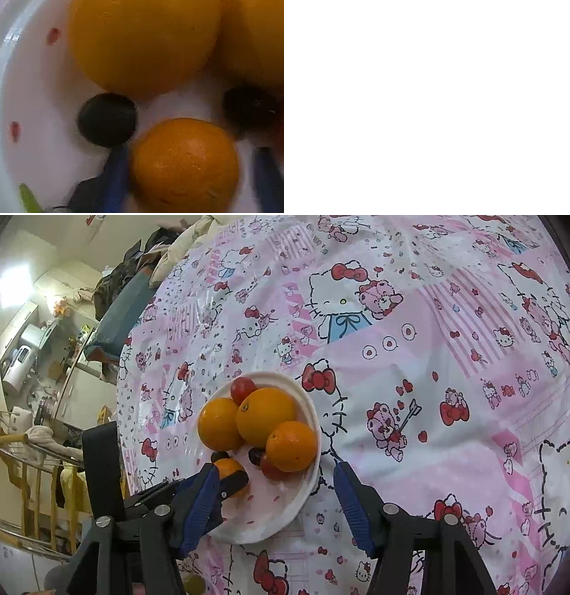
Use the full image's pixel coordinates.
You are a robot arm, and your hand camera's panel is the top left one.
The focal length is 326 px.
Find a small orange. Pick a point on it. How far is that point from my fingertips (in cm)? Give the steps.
Where the fingertips would meet: at (188, 157), depth ≈ 13.1 cm
Small orange: at (185, 174), depth ≈ 10.0 cm
Forward = object depth - fingertip depth = 10.0 - 13.1 = -3.1 cm
Right of the fingertips ≈ -0.1 cm
Down from the fingertips ≈ -0.2 cm
Total distance = sqrt(forward^2 + right^2 + down^2) = sqrt((-3.1)^2 + (-0.1)^2 + (-0.2)^2) = 3.1 cm
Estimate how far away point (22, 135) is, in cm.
12.1
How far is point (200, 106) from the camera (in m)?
0.15
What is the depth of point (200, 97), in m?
0.15
